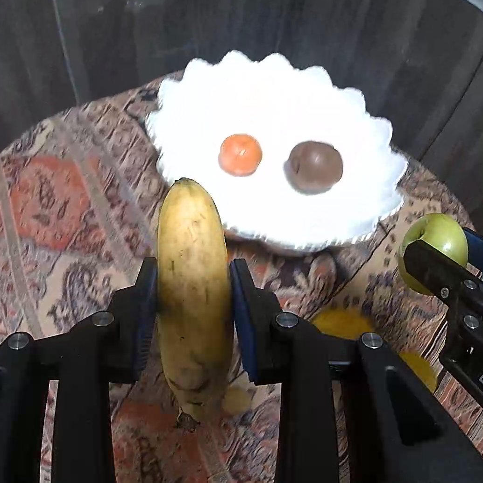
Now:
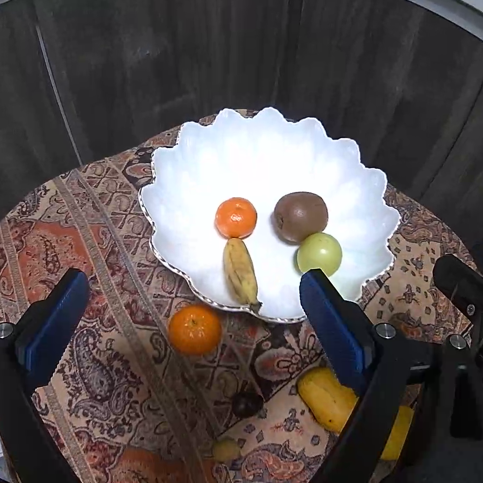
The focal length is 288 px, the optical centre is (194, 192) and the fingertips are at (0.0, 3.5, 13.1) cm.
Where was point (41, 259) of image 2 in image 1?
[35, 193]
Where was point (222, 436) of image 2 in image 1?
[231, 386]
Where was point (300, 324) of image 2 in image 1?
[310, 263]
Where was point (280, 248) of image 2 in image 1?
[287, 189]
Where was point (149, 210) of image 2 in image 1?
[157, 135]
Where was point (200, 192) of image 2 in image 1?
[205, 127]
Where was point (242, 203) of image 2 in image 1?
[246, 140]
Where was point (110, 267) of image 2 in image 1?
[109, 200]
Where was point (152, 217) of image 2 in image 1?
[159, 141]
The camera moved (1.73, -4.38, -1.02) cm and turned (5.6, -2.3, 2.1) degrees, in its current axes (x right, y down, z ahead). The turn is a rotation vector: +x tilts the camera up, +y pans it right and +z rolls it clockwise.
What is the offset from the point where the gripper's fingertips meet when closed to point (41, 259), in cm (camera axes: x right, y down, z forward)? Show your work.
In image 1: (35, 193)
Lens distortion: too large to triangulate
Depth by eye ≈ 30.7 cm
Right of the camera ≈ -18.5 cm
Down from the camera ≈ 8.0 cm
From the fingertips = (right, down, depth) − fingertips = (-18.5, 8.0, 30.7) − (0.0, 3.5, 13.1) = (-18.5, 4.5, 17.6) cm
Between the fingers? no
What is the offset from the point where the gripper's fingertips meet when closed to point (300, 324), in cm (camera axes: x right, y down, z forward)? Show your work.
In image 1: (310, 263)
Lens distortion: too large to triangulate
Depth by eye ≈ 25.8 cm
Right of the camera ≈ 10.9 cm
Down from the camera ≈ 13.5 cm
From the fingertips = (right, down, depth) − fingertips = (10.9, 13.5, 25.8) − (0.0, 3.5, 13.1) = (10.9, 10.0, 12.7) cm
Between the fingers? no
